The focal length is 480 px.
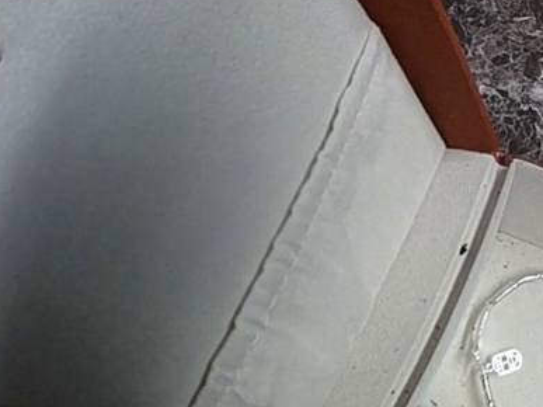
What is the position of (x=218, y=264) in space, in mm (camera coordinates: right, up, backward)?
(-10, -12, -95)

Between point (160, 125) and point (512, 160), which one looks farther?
point (512, 160)

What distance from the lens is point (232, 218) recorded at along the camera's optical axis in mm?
95

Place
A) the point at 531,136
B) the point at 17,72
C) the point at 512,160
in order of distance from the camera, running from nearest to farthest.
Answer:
the point at 17,72, the point at 512,160, the point at 531,136

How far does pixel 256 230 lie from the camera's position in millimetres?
101

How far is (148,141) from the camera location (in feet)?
0.26

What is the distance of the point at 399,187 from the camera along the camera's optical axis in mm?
135

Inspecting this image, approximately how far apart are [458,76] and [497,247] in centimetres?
9.6

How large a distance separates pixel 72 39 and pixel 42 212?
2.7 centimetres

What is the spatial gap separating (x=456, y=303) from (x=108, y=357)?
0.319ft

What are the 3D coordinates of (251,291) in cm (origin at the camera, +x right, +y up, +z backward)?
(-0.4, -1.9, -10.3)

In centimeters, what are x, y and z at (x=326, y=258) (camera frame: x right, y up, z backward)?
(1.3, -1.3, -11.7)

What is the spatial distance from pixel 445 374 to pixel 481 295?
35 millimetres

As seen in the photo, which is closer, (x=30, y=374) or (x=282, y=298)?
(x=30, y=374)

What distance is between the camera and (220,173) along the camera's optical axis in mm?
91

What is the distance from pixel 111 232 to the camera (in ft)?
0.25

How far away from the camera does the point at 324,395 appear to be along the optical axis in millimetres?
127

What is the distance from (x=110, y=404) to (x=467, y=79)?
118 millimetres

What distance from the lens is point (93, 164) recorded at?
0.234 ft

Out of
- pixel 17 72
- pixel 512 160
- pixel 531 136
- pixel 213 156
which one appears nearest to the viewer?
pixel 17 72

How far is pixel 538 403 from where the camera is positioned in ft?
0.52
